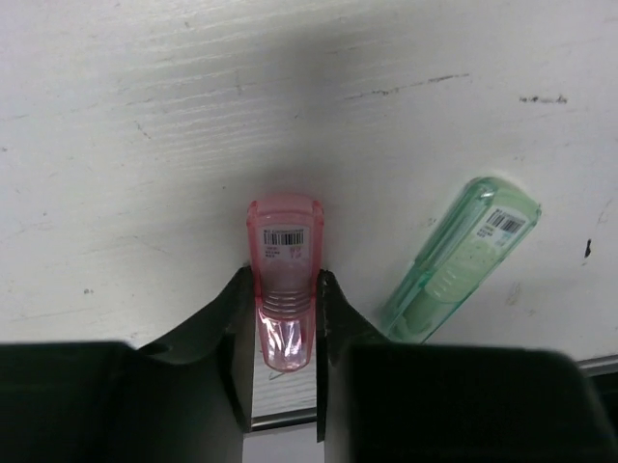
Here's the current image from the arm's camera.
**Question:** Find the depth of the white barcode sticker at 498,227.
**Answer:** approx. 12.9 cm

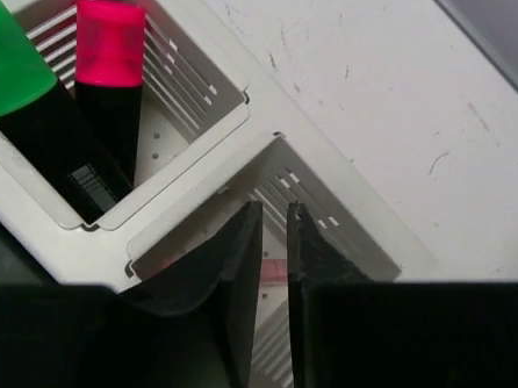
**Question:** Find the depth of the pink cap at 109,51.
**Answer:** approx. 17.6 cm

